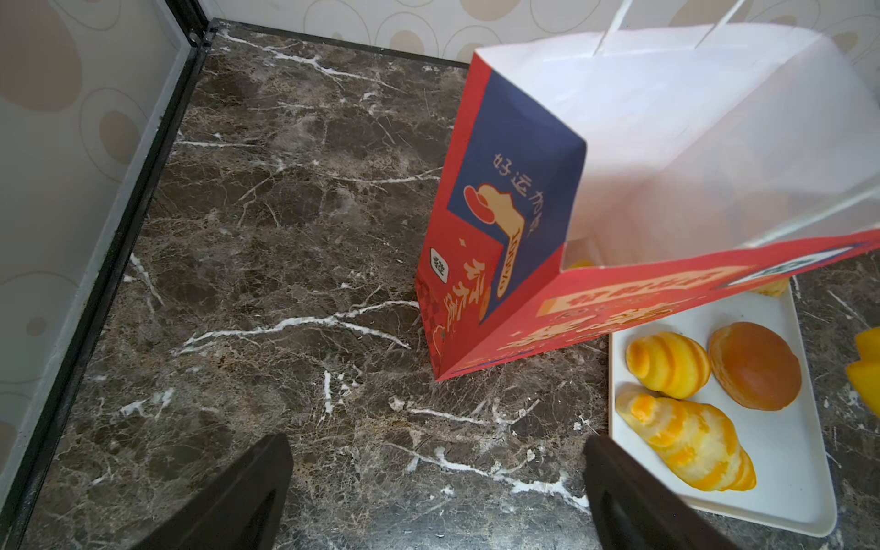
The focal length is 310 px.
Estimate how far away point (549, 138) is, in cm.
9.9
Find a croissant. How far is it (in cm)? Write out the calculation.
Location: (685, 430)
Opposite edges: (664, 462), (719, 410)
Apparent size = sqrt((719 - 664)^2 + (462 - 410)^2) = 76 px
Actual size ≈ 8.0 cm
Depth = focal length * actual size / apparent size = 310 * 8.0 / 76 = 32.6 cm
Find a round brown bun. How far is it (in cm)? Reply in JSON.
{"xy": [756, 367], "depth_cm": 35.4}
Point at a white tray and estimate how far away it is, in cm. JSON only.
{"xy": [789, 501], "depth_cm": 35.3}
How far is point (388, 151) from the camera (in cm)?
42.0
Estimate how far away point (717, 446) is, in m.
0.312
